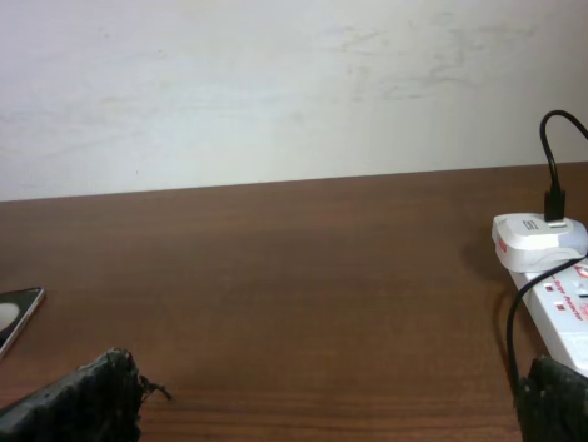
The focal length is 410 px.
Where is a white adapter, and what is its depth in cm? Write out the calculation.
Position in the image: (539, 244)
Edges: (540, 215), (540, 271)
Apparent size = 271 − 215 = 56 px
Actual size ≈ 4.8 cm
Distance from the camera = focal length × actual size ÷ apparent size = 410 × 4.8 ÷ 56 = 35.1 cm
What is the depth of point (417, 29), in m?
0.523
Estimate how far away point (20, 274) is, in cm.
46.7
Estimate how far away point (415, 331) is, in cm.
33.4
